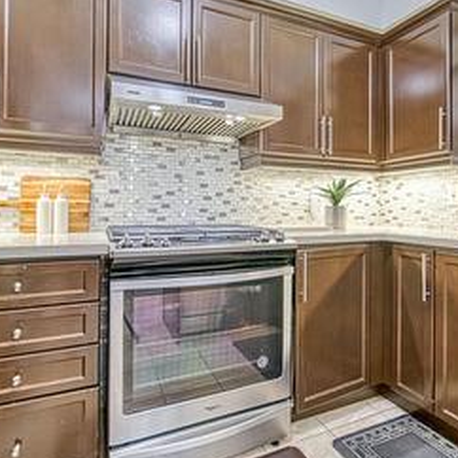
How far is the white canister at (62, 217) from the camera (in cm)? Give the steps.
Edge pixels: (62, 192), (61, 235)
Actual size ≈ 20.0 cm
Size in pixels = √((62 - 61)² + (235 - 192)²) = 43 px
Focal length ≈ 390 px
Distance = focal length × actual size / size in pixels = 390 × 20.0 / 43 = 181.4 cm
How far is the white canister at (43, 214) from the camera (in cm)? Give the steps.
Edge pixels: (45, 192), (44, 236)
Actual size ≈ 20.4 cm
Size in pixels = √((45 - 44)² + (236 - 192)²) = 44 px
Distance = focal length × actual size / size in pixels = 390 × 20.4 / 44 = 180.8 cm
